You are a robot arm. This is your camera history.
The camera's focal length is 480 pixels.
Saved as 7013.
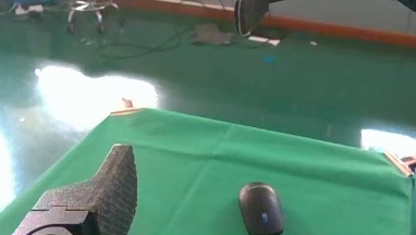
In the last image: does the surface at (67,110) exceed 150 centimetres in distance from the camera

yep

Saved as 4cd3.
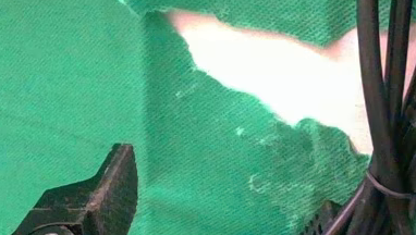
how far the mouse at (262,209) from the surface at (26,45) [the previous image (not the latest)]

271 centimetres

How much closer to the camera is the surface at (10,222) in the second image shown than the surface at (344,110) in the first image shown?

204 centimetres

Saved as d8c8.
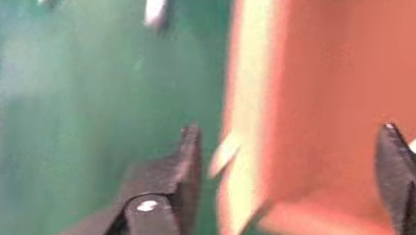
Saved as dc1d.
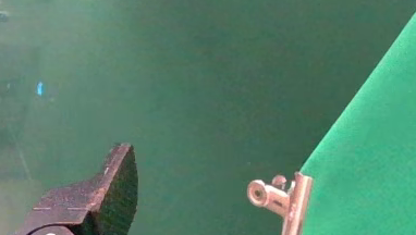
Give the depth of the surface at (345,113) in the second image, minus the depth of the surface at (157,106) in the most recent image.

-46 centimetres

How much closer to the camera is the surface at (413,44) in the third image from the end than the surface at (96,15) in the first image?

323 centimetres

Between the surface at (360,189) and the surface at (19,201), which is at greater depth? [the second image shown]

the surface at (19,201)

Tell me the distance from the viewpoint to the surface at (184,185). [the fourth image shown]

58 centimetres

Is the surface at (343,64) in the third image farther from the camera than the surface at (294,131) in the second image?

yep

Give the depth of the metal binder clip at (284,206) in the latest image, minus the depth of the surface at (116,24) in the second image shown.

24 centimetres

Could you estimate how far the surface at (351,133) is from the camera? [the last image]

37 centimetres

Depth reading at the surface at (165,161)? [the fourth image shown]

61 centimetres

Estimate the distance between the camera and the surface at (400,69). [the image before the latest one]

28 centimetres

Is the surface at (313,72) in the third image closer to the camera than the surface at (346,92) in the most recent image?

yep

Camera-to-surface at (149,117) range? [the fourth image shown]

64 centimetres

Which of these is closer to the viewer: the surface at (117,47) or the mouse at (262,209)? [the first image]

the mouse at (262,209)

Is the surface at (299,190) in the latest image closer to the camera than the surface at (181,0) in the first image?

yep

